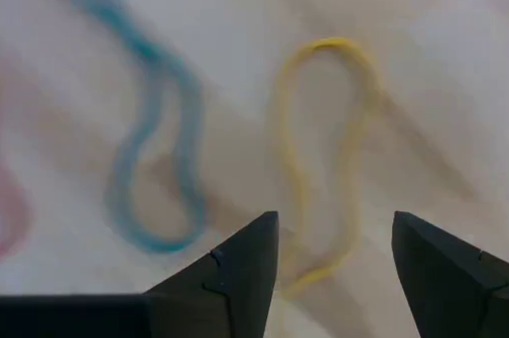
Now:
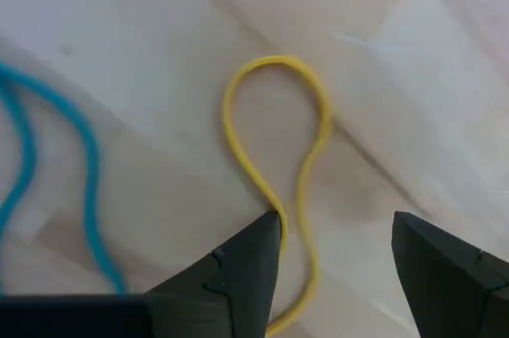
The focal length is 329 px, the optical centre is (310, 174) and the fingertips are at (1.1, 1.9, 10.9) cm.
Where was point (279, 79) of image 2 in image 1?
[332, 61]
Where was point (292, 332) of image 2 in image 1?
[327, 286]
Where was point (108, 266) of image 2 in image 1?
[194, 200]
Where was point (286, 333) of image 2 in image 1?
[322, 285]
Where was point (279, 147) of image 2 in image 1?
[330, 117]
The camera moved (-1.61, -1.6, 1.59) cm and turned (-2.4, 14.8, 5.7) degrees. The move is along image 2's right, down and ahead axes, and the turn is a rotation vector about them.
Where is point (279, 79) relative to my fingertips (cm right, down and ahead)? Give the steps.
In image 1: (332, 61)
Lens distortion: small
Corrected for the turn = (332, 61) rotated by (2.4, -14.8, -5.7) degrees = (233, 45)
Shift in x = 233 − 279 = -46 px
Pixels from centre = 233 − 310 = -77 px
Depth = (focal length × move right − pixels from centre × move ahead) ÷ shift = (329 × (-1.61) − (-77) × 1.59) ÷ (-46) = (-529.69 − (-122.43)) ÷ (-46) = -407.26 ÷ (-46) = 8.9 cm
Right of the camera = (x − centre x) × depth ÷ focal length = (279 − 310) × 8.9 ÷ 329 = -0.8 cm
Down from the camera = (y − centre y) × depth ÷ focal length = (79 − 174) × 8.9 ÷ 329 = -2.6 cm
From the fingertips = (right, down, depth) − fingertips = (-0.8, -2.6, 8.9) − (1.1, 1.9, 10.9) = (-1.9, -4.5, -2.0) cm
If I closed now, would that point be between the fingertips? no
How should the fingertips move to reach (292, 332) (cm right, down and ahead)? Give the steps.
In image 1: (327, 286)
Lens distortion: small
Corrected for the turn = (327, 286) rotated by (2.4, -14.8, -5.7) degrees = (252, 274)
Shift in y = 274 − 332 = -58 px
Pixels from centre = 274 − 174 = 100 px
Depth = (focal length × move down − pixels from centre × move ahead) ÷ shift = (329 × (-1.6) − 100 × 1.59) ÷ (-58) = (-526.4 − 159) ÷ (-58) = -685.4 ÷ (-58) = 11.8 cm
Right of the camera = (x − centre x) × depth ÷ focal length = (292 − 310) × 11.8 ÷ 329 = -0.6 cm
Down from the camera = (y − centre y) × depth ÷ focal length = (332 − 174) × 11.8 ÷ 329 = 5.7 cm
From the fingertips = (right, down, depth) − fingertips = (-0.6, 5.7, 11.8) − (1.1, 1.9, 10.9) = (-1.7, 3.8, 0.9) cm
If I closed now, would that point be between the fingertips? no
